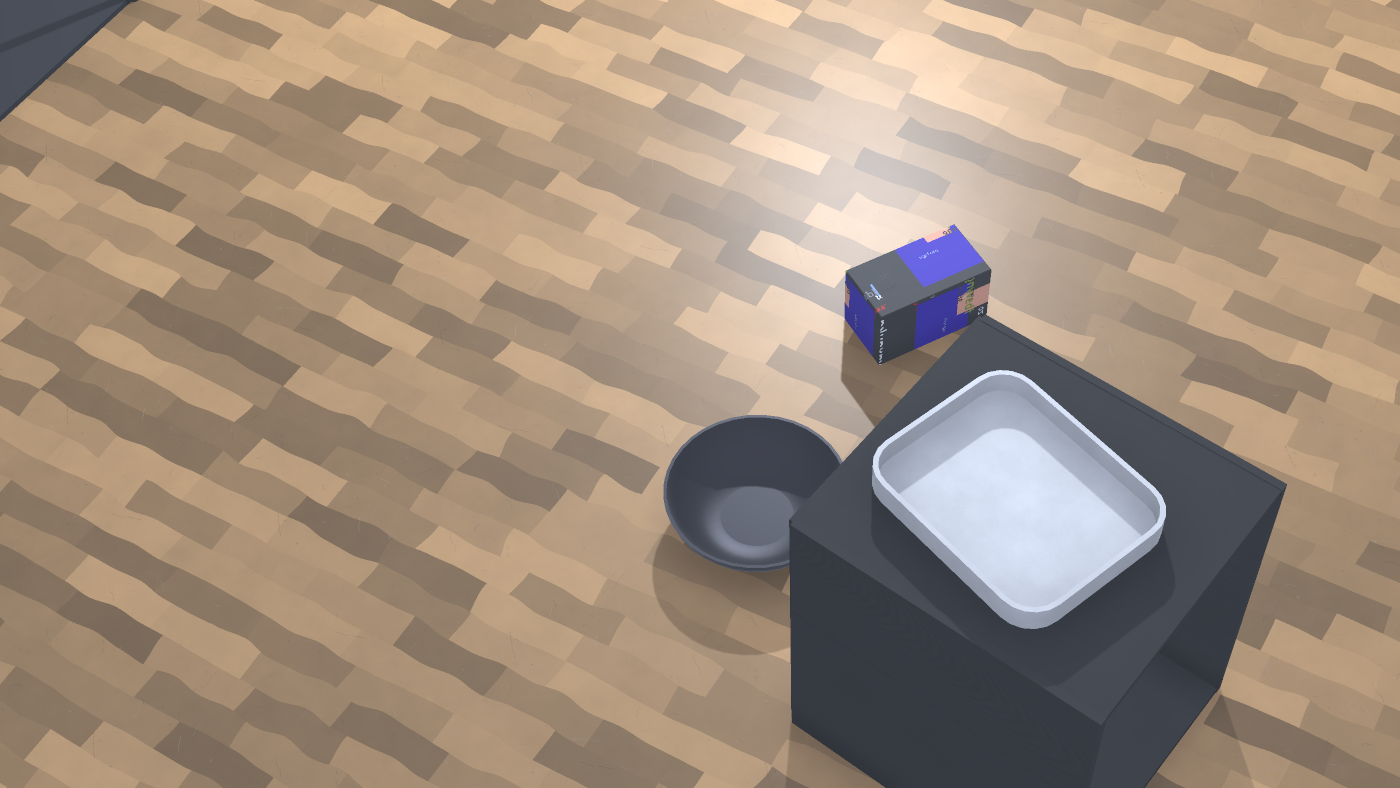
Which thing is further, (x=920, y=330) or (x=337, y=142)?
(x=337, y=142)

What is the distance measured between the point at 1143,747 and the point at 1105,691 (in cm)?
33.0

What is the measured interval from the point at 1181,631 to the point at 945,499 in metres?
0.33

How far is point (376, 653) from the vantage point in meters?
1.81

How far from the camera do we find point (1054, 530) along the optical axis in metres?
1.49

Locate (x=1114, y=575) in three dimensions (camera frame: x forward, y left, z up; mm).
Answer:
(1464, -299, -131)

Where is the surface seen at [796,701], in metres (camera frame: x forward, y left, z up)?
(1.714, -0.082, -0.260)

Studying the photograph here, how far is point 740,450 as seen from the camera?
190.6 cm

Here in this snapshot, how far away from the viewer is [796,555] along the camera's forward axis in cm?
153.2

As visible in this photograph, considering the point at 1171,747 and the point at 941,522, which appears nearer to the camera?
the point at 941,522

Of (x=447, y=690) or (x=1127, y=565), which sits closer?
(x=1127, y=565)

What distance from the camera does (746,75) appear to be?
223.7 centimetres

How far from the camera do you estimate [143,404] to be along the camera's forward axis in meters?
1.99

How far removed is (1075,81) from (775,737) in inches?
33.91

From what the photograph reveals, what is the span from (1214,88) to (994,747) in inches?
37.71

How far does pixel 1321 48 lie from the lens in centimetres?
222.6

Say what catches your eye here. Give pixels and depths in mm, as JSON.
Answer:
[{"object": "tray", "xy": [1018, 498], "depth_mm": 1509}, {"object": "box", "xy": [916, 294], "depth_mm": 1940}]

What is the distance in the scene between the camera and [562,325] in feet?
6.66
